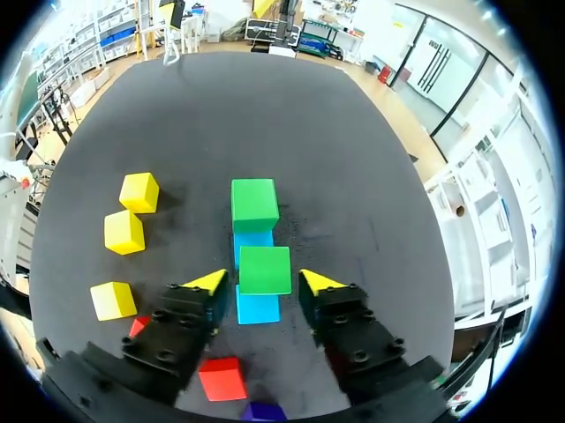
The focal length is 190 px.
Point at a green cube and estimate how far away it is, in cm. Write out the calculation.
Location: (263, 264)
Opposite edges: (239, 270), (290, 270)
Size in the image = 290 - 239 = 51 px
True size ≈ 2.9 cm
Distance from the camera = focal length × true size / size in the image = 190 × 2.9 / 51 = 10.8 cm
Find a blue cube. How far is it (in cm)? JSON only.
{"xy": [256, 308], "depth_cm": 11.6}
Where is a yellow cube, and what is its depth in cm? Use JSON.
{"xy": [139, 189], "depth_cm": 14.0}
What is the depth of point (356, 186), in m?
0.223
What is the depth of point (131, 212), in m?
0.132
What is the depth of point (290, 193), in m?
0.200
